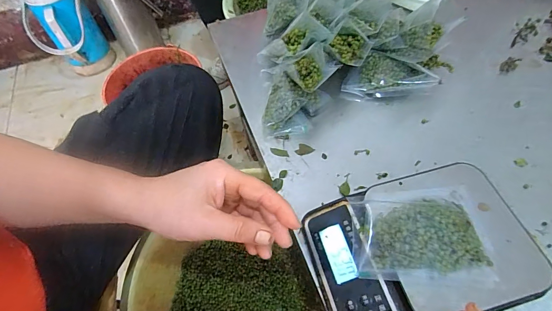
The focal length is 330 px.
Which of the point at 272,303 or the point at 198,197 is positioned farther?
the point at 272,303

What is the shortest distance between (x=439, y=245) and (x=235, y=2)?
75.0cm

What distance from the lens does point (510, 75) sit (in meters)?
0.527

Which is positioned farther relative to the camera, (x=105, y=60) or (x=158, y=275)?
(x=105, y=60)

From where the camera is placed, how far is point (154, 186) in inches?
11.45

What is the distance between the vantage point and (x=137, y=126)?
48.4 cm

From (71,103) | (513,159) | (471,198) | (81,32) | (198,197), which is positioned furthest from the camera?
(71,103)

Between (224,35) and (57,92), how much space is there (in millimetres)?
912

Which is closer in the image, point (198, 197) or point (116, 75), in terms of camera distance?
point (198, 197)

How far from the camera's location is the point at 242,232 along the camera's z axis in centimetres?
28.5

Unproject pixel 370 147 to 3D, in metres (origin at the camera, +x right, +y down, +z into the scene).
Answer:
(0.133, -0.011, 0.467)

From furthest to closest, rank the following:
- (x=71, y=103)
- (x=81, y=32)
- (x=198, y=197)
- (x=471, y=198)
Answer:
1. (x=71, y=103)
2. (x=81, y=32)
3. (x=471, y=198)
4. (x=198, y=197)

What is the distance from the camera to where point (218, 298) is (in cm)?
54.3

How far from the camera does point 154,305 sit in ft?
1.694

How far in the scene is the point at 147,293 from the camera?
20.13 inches

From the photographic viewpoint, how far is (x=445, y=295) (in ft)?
0.991

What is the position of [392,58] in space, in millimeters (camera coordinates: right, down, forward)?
(183, -153, 517)

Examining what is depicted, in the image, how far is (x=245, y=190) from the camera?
29.3cm

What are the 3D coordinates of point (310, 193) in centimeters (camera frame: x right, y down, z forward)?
(4.5, 5.0, 42.9)

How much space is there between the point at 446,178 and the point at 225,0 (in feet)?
2.242

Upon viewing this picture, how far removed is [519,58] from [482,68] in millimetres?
64

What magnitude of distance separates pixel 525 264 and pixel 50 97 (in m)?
1.410

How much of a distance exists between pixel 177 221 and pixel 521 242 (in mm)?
339
